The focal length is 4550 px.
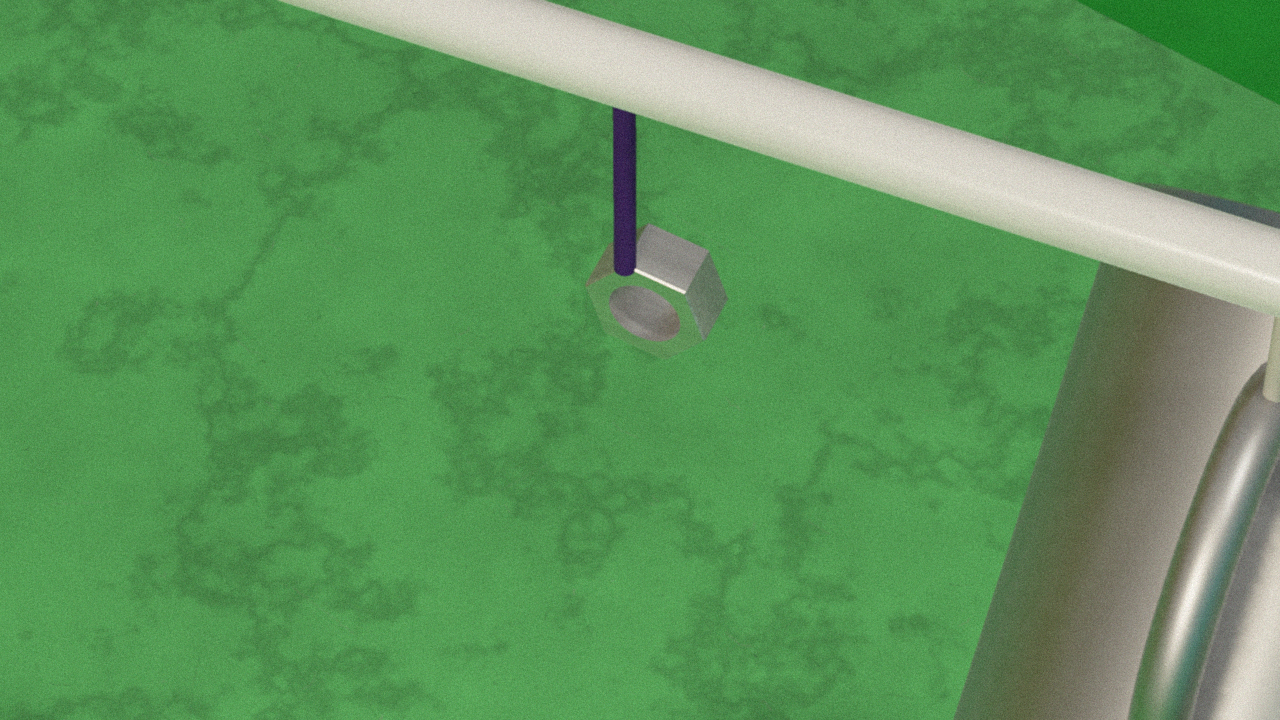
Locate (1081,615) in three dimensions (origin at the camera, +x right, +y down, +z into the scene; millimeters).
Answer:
(73, 42, 749)

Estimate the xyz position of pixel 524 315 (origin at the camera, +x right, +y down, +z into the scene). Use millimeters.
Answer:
(-30, -12, 1185)

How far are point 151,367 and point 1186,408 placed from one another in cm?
48.5

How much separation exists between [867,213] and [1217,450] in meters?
0.51

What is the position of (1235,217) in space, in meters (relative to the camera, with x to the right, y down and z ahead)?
(0.090, -0.022, 0.687)

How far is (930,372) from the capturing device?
1.17 meters

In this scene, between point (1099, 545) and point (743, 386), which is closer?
point (1099, 545)

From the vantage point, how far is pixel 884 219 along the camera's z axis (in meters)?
1.21

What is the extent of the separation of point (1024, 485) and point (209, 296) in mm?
219

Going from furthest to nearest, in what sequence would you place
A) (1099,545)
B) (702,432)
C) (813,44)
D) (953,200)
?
(813,44) → (702,432) → (1099,545) → (953,200)

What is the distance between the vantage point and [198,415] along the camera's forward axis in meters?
1.16

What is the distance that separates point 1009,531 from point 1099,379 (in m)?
0.39

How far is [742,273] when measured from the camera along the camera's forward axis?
1.19m

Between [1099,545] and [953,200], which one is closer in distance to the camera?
[953,200]

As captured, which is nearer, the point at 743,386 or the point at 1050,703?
the point at 1050,703

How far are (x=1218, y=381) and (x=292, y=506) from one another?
448 mm

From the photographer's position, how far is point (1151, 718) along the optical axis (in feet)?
2.32

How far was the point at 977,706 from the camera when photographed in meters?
0.77

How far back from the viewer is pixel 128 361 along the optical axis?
1.17 m

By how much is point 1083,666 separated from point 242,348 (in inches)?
18.39

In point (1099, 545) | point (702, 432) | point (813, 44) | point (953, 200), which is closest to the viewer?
point (953, 200)

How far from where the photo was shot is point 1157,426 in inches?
29.20

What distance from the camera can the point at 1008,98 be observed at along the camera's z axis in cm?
123.6
